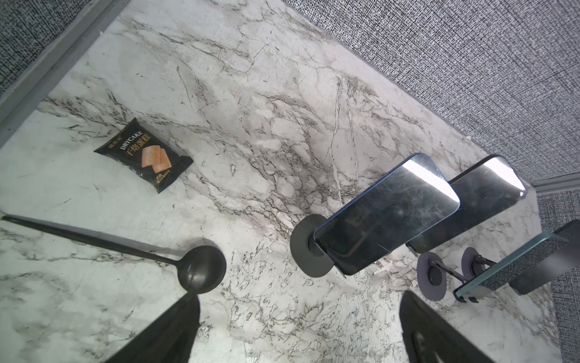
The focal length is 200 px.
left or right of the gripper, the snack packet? The snack packet? left.
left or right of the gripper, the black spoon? The black spoon? left.
